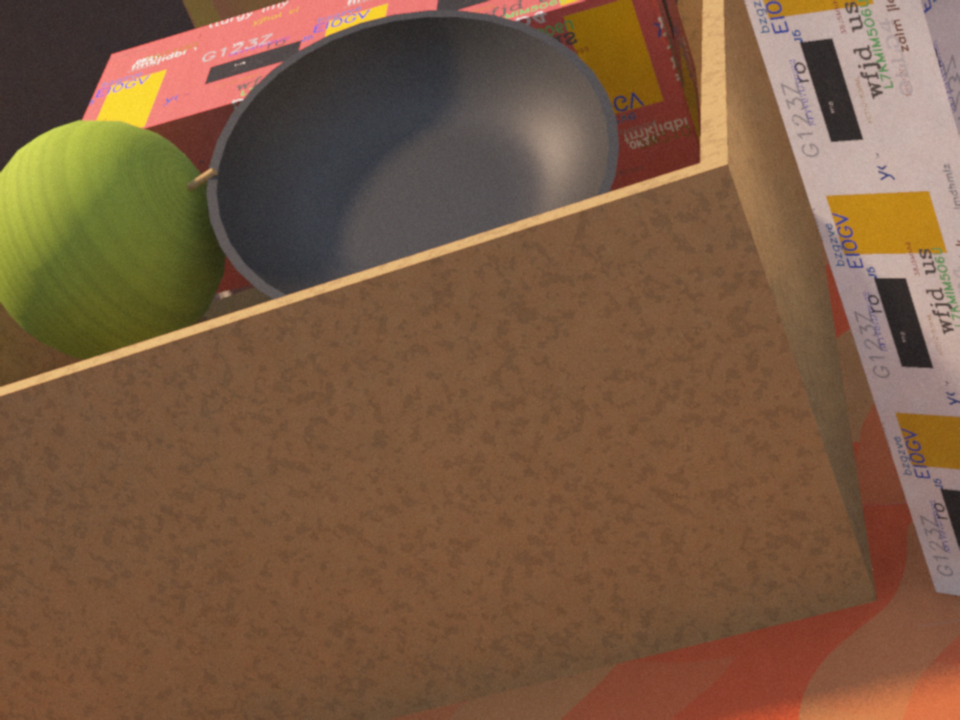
[INFO] the bowl located at (404,145) distance to camera: 0.530 m.
[INFO] depth of the spot at (149,306): 0.498 m.
[INFO] which farther the spot at (362,613) or the spot at (867,230): The spot at (362,613).
